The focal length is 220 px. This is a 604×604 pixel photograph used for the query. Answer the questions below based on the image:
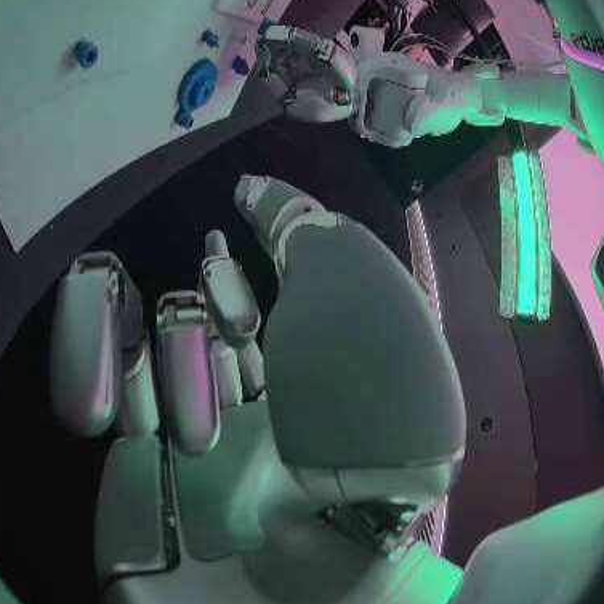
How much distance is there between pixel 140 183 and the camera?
0.24 meters

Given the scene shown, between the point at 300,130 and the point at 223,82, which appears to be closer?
the point at 223,82

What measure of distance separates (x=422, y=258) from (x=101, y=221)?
7.656 ft

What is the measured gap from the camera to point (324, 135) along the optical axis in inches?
67.11

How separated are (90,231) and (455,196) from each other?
2.72 meters

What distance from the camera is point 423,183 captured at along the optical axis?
93.34 inches

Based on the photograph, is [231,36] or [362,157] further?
[362,157]

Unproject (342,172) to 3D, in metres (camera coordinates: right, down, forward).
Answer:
(0.359, -0.877, 1.687)

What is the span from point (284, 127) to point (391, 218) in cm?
139.5

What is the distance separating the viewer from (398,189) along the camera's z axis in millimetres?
2477

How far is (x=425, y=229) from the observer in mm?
2137

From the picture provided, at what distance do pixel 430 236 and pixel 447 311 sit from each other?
881 mm

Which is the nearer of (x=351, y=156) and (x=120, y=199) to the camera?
(x=120, y=199)

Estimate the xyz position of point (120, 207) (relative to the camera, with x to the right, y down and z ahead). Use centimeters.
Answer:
(-26.0, -10.5, 22.6)

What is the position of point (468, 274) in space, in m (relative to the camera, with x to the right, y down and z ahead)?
(1.302, -0.135, 1.404)

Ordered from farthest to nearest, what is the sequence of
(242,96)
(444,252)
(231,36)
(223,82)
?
(444,252), (242,96), (223,82), (231,36)

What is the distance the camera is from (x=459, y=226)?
1692mm

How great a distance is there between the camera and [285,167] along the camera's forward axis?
1.20 m

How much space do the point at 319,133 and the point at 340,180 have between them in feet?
1.36

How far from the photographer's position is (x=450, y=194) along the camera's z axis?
1981 mm

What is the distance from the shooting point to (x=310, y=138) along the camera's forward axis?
59.37 inches

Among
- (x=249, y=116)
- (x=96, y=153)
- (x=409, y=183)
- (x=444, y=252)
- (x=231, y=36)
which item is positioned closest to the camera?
(x=96, y=153)

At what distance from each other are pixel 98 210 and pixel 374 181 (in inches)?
95.31
